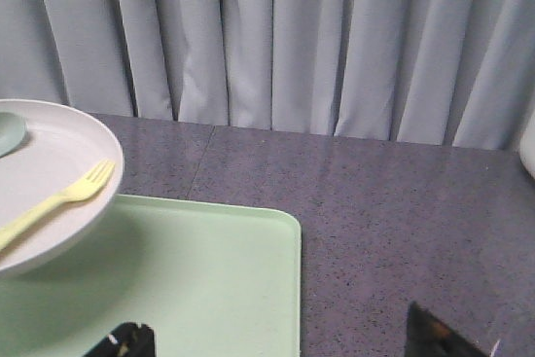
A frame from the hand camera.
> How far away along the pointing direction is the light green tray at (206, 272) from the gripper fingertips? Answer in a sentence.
The forward distance from the fingertips along the tool axis to the light green tray is 0.316m.
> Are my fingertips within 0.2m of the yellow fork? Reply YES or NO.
NO.
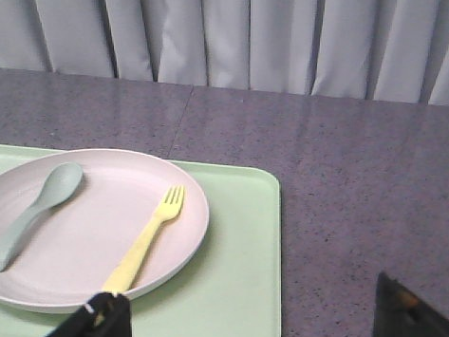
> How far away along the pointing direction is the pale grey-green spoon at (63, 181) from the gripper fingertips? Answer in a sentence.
The forward distance from the fingertips along the tool axis to the pale grey-green spoon is 0.361m.
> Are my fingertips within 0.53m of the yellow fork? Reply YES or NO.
YES.
